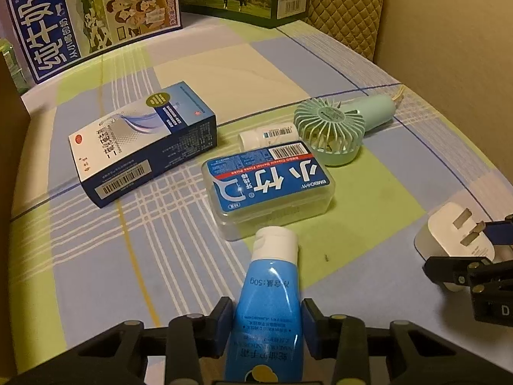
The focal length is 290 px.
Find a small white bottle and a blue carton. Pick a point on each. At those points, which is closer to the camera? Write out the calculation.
Small white bottle: at (267, 136), depth ≈ 21.9 cm
Blue carton: at (140, 140), depth ≈ 19.4 cm
Comparison: 19.4 < 21.9
Closer to the camera: blue carton
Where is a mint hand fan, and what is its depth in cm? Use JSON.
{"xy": [331, 127], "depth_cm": 22.0}
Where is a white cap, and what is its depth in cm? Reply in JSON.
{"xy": [275, 244], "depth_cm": 16.5}
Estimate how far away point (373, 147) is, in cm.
25.9
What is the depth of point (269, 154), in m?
0.201
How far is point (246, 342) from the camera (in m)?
0.134
